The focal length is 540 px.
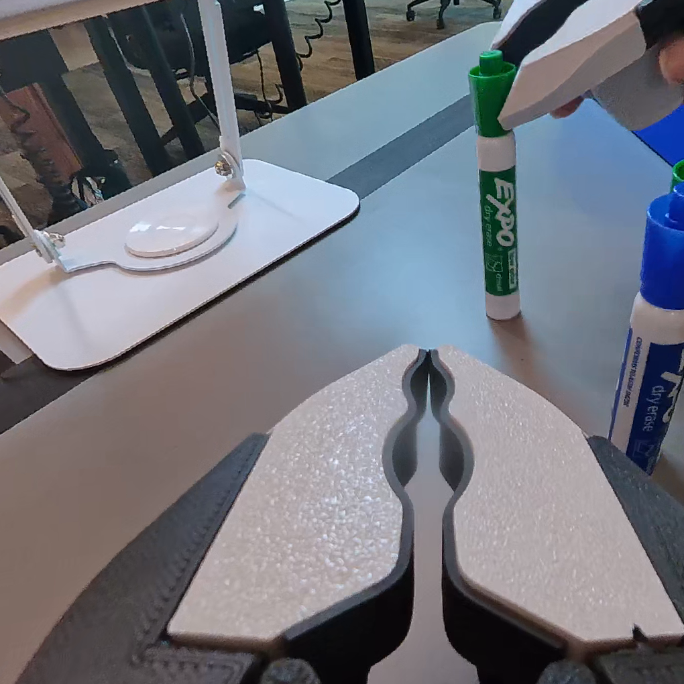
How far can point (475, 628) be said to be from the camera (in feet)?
0.217

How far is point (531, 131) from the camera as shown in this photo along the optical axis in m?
0.449

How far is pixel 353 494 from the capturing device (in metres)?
0.082

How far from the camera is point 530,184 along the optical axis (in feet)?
1.250

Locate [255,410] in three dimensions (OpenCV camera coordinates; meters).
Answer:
(-0.039, 0.034, 0.266)

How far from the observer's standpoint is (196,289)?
35.1cm

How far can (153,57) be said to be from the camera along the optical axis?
141.4cm

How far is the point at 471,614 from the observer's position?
66 mm

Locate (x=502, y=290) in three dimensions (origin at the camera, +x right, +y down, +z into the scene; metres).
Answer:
(0.082, -0.025, 0.263)

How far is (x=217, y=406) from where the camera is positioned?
273 millimetres

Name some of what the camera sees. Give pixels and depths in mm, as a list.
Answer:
- blue marker [665, 322]: 130 mm
- white stand [163, 259]: 378 mm
- grey tabletop [190, 402]: 280 mm
